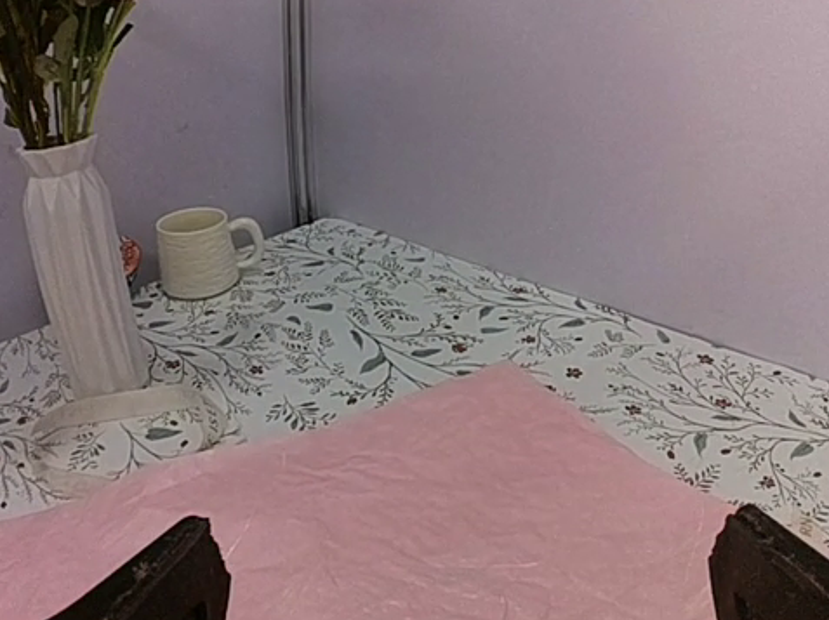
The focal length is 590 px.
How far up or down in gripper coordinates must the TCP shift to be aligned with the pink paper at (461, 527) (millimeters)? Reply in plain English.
Move the gripper 243 mm down.

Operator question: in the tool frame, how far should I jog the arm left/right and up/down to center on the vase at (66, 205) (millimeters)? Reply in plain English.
It's 312 mm left and 50 mm down in the gripper's frame.

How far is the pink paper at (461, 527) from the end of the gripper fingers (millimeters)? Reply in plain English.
About 313 mm.

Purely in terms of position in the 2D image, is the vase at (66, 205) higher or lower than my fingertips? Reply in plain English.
In the 2D image, the vase at (66, 205) appears higher than the fingertips.

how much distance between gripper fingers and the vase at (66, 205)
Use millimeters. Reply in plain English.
My estimate: 446 mm.

